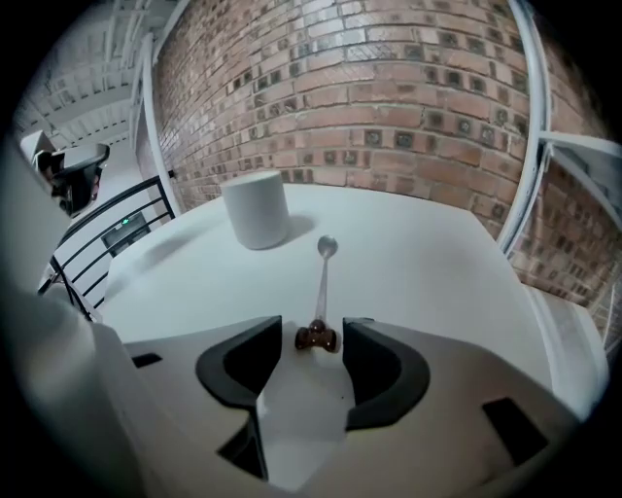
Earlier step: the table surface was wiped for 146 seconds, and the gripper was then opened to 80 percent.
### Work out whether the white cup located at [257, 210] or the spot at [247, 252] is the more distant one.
The spot at [247, 252].

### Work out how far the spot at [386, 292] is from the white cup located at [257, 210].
16.5 cm.

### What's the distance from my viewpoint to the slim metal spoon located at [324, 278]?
15.1 cm.

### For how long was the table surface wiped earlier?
The table surface was wiped for 146 seconds.

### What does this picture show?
Your gripper is over a white table, with its black fingers on either side of a spoon's brown end and a white cup further back by a brick wall.

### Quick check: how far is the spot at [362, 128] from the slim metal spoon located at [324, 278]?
40.9 cm.

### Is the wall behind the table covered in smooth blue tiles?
No, the wall behind the table is made of reddish-brown brick.

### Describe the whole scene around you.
A white table stands in front of a reddish-brown brick wall, with a white cup and a spoon on it. Your gripper's black fingers reach in from the bottom, with the brown end of the spoon between them. A black railing is visible on the left, and a white frame stands on the right.

